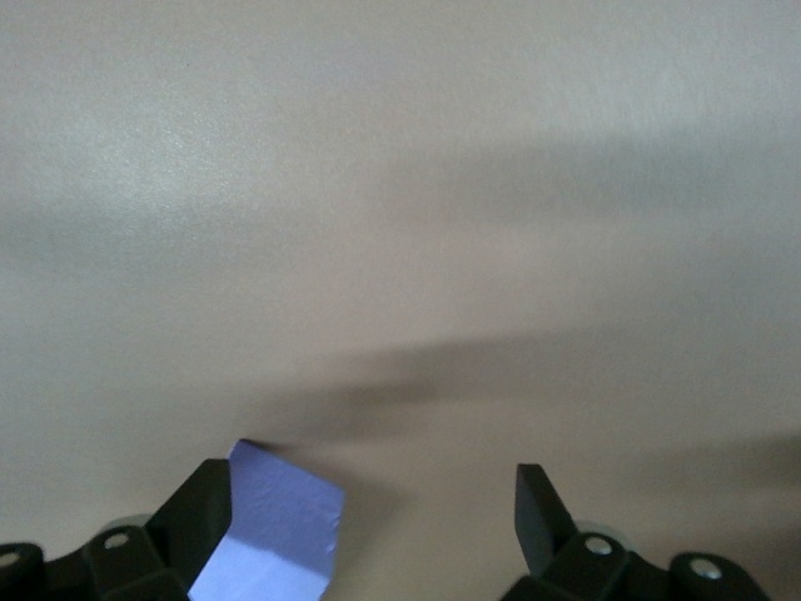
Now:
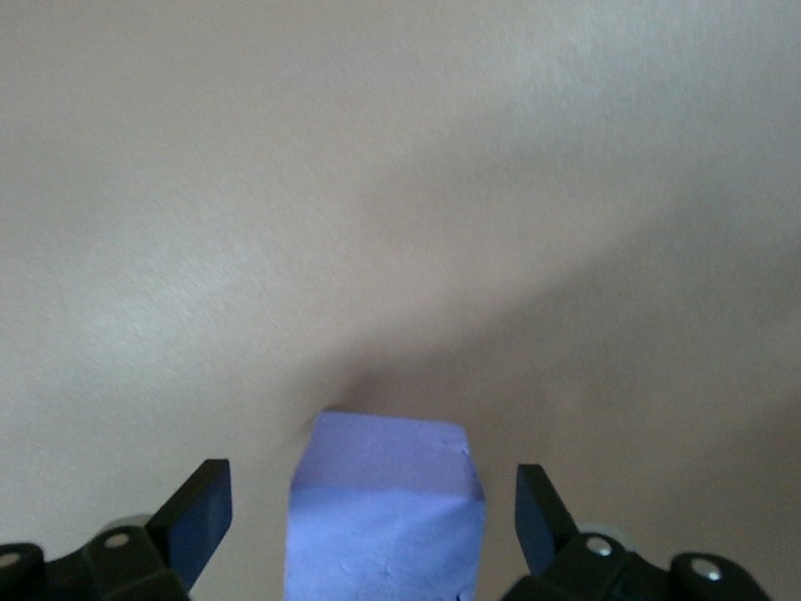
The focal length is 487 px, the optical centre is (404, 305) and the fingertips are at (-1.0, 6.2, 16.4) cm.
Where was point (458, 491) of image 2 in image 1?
[314, 564]
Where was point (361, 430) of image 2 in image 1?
[263, 473]
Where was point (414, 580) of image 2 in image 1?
out of view
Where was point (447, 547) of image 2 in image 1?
out of view
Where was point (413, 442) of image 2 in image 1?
[298, 500]
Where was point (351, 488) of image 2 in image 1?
[238, 539]
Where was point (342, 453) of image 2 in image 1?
[241, 497]
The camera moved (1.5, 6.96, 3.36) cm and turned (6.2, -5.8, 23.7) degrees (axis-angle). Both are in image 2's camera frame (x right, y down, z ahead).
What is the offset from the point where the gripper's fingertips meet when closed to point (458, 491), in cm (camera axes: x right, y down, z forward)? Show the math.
In image 1: (314, 564)
Lens distortion: small
With the camera's turn undone = (314, 564) rotated by (-6.2, 5.8, -23.7) degrees = (488, 639)
Shift in y = 639 − 491 = 148 px
Pixels from centre = 639 − 305 = 334 px
Depth = (focal length × move down − pixels from centre × move ahead) ÷ shift = (487 × 6.96 − 334 × 3.36) ÷ 148 = (3389.52 − 1122.24) ÷ 148 = 2267.28 ÷ 148 = 15.3 cm
Right of the camera = (x − centre x) × depth ÷ focal length = (458 − 404) × 15.3 ÷ 487 = 1.7 cm
Down from the camera = (y − centre y) × depth ÷ focal length = (491 − 305) × 15.3 ÷ 487 = 5.8 cm
From the fingertips = (right, down, depth) − fingertips = (1.7, 5.8, 15.3) − (-1.0, 6.2, 16.4) = (2.7, -0.4, -1.1) cm
Between the fingers? maybe
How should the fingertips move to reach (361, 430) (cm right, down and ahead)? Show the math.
In image 1: (263, 473)
Lens distortion: small
With the camera's turn undone = (263, 473) rotated by (-6.2, 5.8, -23.7) degrees = (400, 564)
Shift in y = 564 − 430 = 134 px
Pixels from centre = 564 − 305 = 259 px
Depth = (focal length × move down − pixels from centre × move ahead) ÷ shift = (487 × 6.96 − 259 × 3.36) ÷ 134 = (3389.52 − 870.24) ÷ 134 = 2519.28 ÷ 134 = 18.8 cm
Right of the camera = (x − centre x) × depth ÷ focal length = (361 − 404) × 18.8 ÷ 487 = -1.7 cm
Down from the camera = (y − centre y) × depth ÷ focal length = (430 − 305) × 18.8 ÷ 487 = 4.8 cm
From the fingertips = (right, down, depth) − fingertips = (-1.7, 4.8, 18.8) − (-1.0, 6.2, 16.4) = (-0.7, -1.4, 2.4) cm
Between the fingers? no
